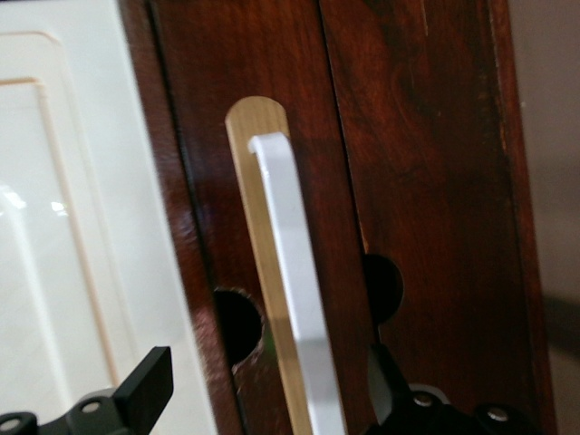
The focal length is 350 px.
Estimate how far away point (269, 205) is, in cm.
14.6
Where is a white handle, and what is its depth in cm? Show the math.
Location: (273, 149)
Endpoints: (283, 288), (316, 281)
Apparent span = √((316 - 283)² + (288 - 281)²) = 34 px
Real span ≈ 1.5 cm
Distance from the camera = focal length × real span / apparent span = 350 × 1.5 / 34 = 15.4 cm
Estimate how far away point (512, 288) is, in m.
0.205
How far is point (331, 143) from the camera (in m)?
0.176
